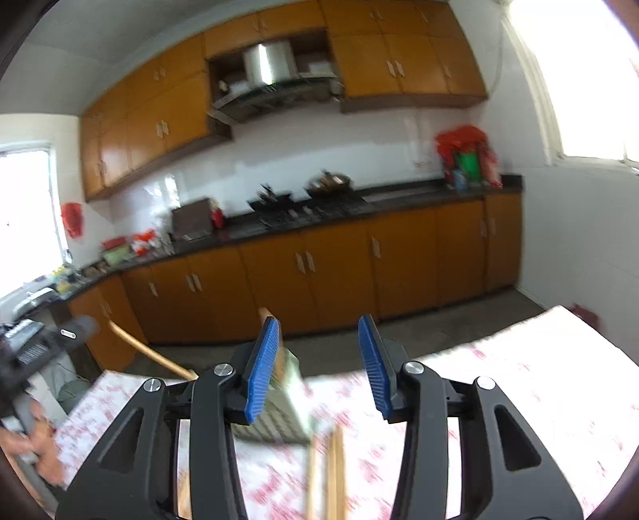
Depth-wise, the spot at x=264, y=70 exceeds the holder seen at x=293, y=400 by 1.05 meters.
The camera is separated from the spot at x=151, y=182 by 1.89 meters.
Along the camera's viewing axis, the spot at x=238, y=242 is 1.41 meters out.
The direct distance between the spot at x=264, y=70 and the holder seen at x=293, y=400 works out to 1.84 meters.
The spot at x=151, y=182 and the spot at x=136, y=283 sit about 1.01 meters from each other.
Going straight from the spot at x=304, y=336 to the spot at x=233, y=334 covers 0.50 meters.
